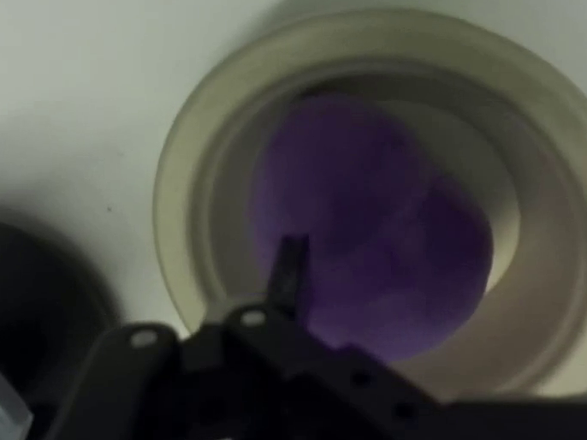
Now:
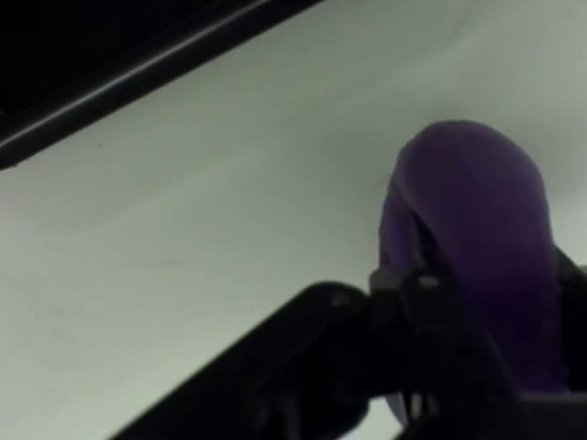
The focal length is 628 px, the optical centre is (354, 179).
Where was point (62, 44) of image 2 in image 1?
out of view
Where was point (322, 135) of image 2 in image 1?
out of view
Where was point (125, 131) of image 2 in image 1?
out of view
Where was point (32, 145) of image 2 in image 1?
out of view
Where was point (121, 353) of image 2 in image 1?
out of view
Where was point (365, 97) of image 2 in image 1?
out of view
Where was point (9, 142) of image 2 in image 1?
out of view
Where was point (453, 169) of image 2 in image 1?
moved
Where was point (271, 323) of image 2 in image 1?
on the gripper
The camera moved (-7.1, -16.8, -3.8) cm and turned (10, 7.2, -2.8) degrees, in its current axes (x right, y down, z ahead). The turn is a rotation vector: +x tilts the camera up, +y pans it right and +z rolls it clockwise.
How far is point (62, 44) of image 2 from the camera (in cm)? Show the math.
Same point in image 1: out of view, so can't triangulate
Depth ~ 23.0 cm
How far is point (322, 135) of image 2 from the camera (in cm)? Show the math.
Same point in image 1: out of view, so can't triangulate
Depth ~ 22.3 cm
